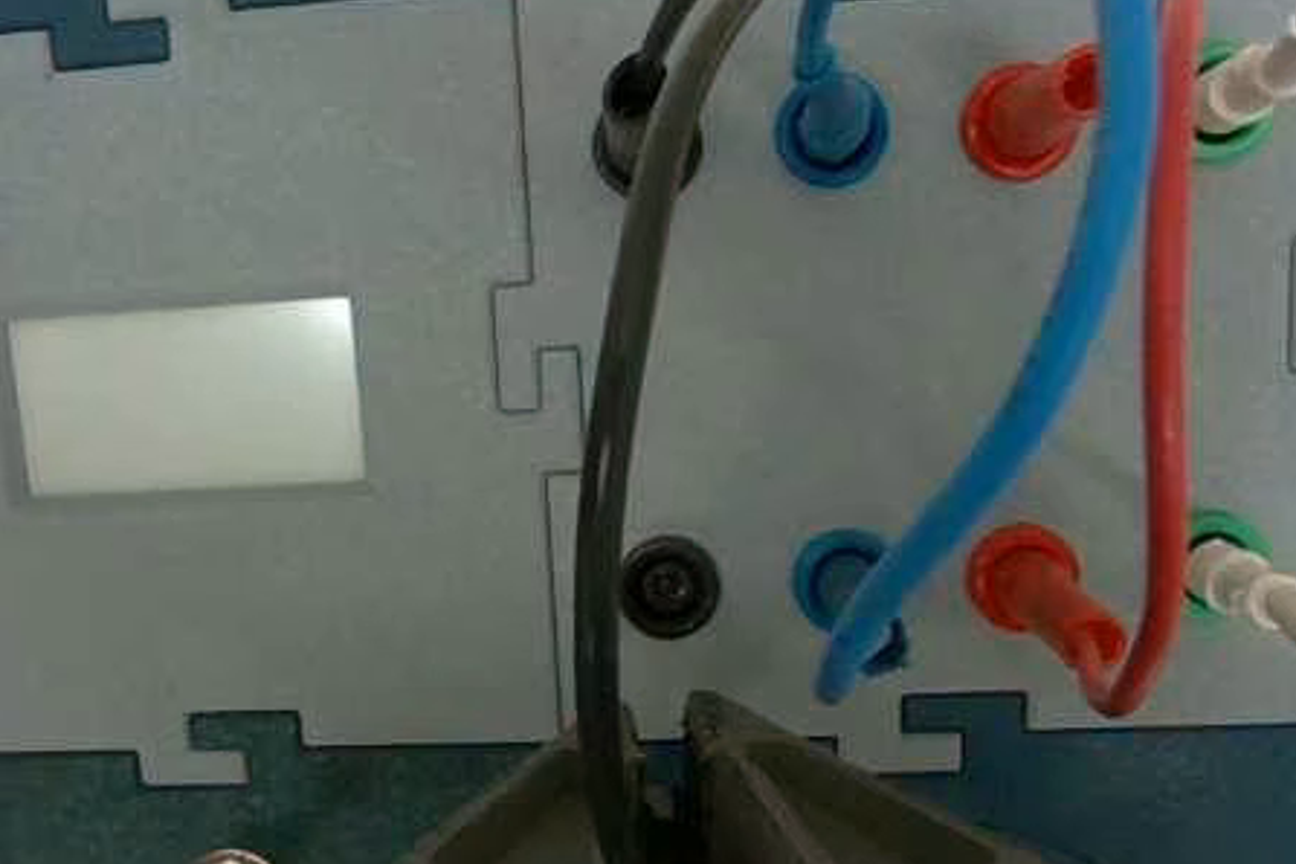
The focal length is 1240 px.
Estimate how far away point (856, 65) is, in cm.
15.2
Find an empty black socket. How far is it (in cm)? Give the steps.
Location: (668, 590)
Edge pixels: (671, 537), (671, 639)
Span in the image = 639 − 537 = 102 px
Real span ≈ 1.4 cm
Distance = focal length × real span / span in the image = 1240 × 1.4 / 102 = 17.0 cm
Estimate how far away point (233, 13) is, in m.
0.159
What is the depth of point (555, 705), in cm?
17.1
